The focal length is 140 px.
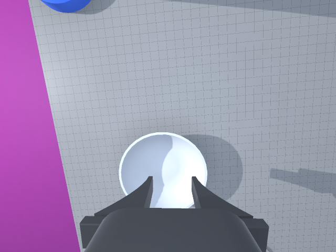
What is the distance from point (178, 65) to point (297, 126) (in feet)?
0.631

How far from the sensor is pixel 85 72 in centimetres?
19.4

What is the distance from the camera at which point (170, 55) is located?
188mm

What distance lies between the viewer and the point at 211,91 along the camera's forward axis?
0.636 ft

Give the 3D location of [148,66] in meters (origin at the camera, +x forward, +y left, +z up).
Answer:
(0.191, 0.027, 0.083)

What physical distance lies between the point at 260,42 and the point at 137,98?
0.600 ft

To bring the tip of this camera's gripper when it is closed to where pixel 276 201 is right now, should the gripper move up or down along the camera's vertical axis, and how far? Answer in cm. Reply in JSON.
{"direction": "down", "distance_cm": 6.8}

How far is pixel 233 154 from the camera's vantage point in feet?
0.677

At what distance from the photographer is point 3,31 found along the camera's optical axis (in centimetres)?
88.9

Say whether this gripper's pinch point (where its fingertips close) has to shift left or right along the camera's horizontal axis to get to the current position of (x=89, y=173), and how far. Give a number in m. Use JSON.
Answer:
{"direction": "left", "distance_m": 0.128}

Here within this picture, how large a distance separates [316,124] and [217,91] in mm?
152

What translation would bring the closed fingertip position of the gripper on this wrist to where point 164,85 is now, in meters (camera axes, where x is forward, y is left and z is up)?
(0.071, 0.009, 0.109)

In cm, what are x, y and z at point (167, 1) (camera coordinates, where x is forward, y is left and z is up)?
(17.8, 0.1, 16.3)

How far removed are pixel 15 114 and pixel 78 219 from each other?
1212mm

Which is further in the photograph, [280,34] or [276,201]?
[276,201]

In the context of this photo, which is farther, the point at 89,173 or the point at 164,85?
the point at 89,173

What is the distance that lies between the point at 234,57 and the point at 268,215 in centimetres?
24.9

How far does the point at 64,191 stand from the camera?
105.0 cm

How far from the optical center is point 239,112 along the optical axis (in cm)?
19.7

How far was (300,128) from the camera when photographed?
0.651 feet

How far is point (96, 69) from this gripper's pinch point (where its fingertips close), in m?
0.182

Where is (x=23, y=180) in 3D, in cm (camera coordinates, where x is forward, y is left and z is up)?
(104.4, 110.1, -41.5)

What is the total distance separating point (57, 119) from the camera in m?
0.205

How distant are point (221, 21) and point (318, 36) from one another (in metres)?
0.129
